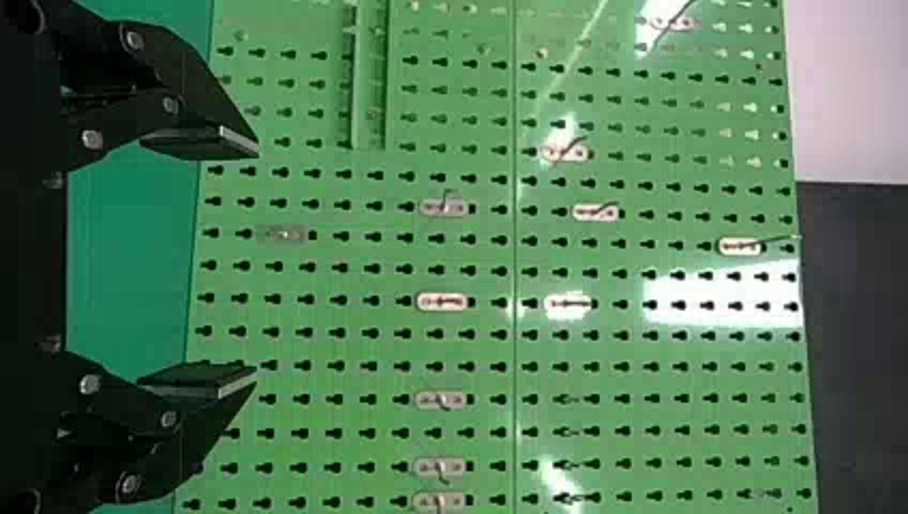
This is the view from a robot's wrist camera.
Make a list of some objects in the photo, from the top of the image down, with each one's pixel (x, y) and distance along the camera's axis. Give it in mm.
1. metal pegboard hook: [574, 150], 851 mm
2. green pegboard: [506, 255], 820 mm

